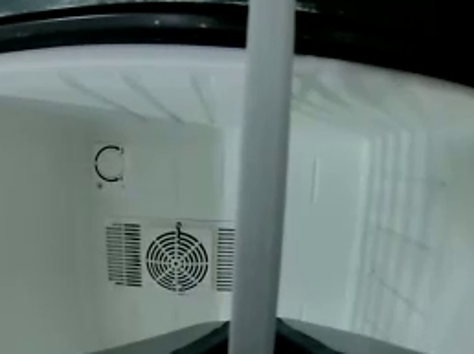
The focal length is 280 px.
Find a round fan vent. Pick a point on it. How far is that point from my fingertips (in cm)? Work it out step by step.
Where the fingertips would meet: pixel (236, 310), depth ≈ 10.7 cm
Round fan vent: pixel (177, 257), depth ≈ 27.8 cm
Forward = object depth - fingertip depth = 27.8 - 10.7 = 17.1 cm
Right of the fingertips ≈ -7.3 cm
Down from the fingertips ≈ 2.8 cm
Total distance = √(forward² + right² + down²) = √(17.1² + (-7.3)² + 2.8²) = 18.8 cm
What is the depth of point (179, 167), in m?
0.27
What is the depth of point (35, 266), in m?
0.22
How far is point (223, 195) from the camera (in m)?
0.28
